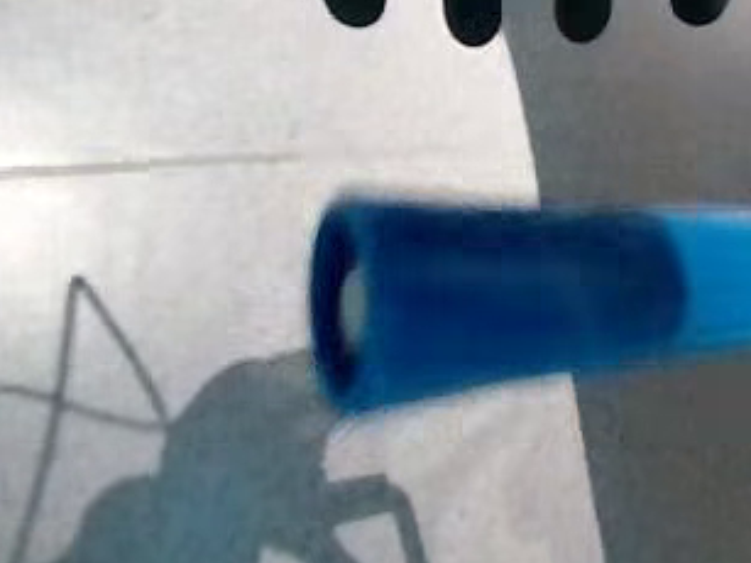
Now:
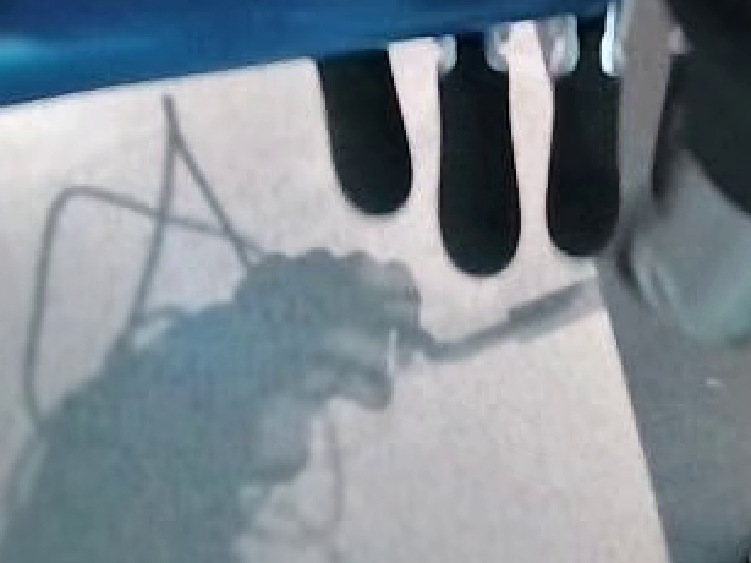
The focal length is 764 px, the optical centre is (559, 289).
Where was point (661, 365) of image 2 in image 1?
out of view
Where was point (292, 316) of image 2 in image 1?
out of view
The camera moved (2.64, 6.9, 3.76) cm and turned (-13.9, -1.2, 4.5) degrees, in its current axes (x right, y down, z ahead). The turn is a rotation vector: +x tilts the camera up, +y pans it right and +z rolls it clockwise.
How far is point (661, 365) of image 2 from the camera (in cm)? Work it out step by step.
In image 1: out of view, so can't triangulate
Depth by eye ≈ 52.0 cm
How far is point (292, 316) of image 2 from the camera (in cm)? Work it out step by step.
In image 1: out of view, so can't triangulate
Depth by eye ≈ 40.1 cm
